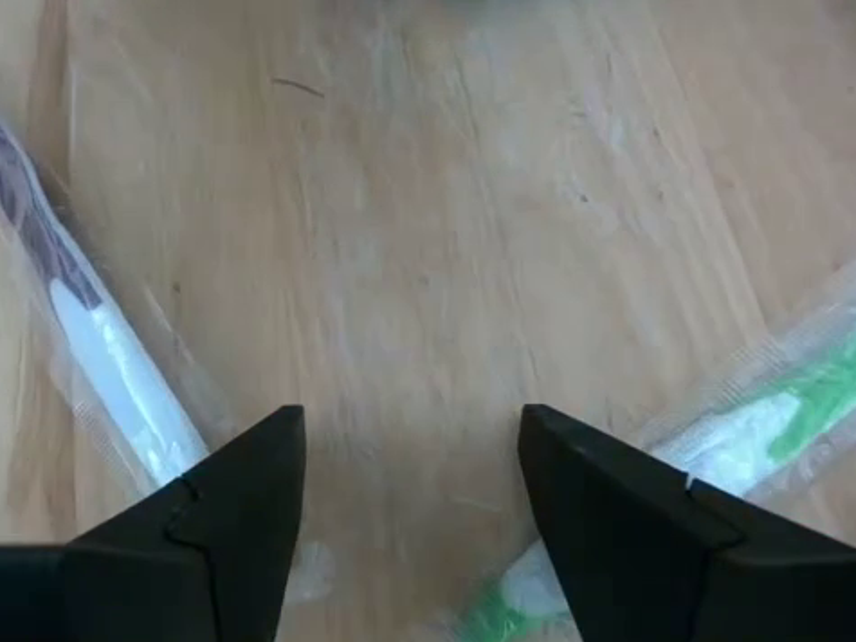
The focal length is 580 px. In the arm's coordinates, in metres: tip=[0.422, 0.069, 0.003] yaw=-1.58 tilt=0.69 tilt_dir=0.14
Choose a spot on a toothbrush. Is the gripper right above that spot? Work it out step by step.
Toothbrush: pixel (739, 444)
Where the gripper would land: (412, 427)
Offset right in the image ≈ 0.060 m
Offset up in the image ≈ -0.003 m
Image right, in the arm's axes = (cos(yaw), sin(yaw)) = (cos(-1.58), sin(-1.58)) = (-0.009, -1.000)
Image up, in the arm's axes = (-sin(yaw), cos(yaw)) = (1.000, -0.009)
Move = offset right × image right + offset up × image up = 0.060 × (-0.009, -1.000) + (-0.003) × (1.000, -0.009) = (-0.004, -0.060) m
New position = tip + move = (0.422, 0.069) + (-0.004, -0.060) = (0.418, 0.009) m
Distance to move = √((-0.004)² + (-0.060)²) = 0.060 m
Lined up (within 0.02 m)? 0.060 ≥ 0.02, so no
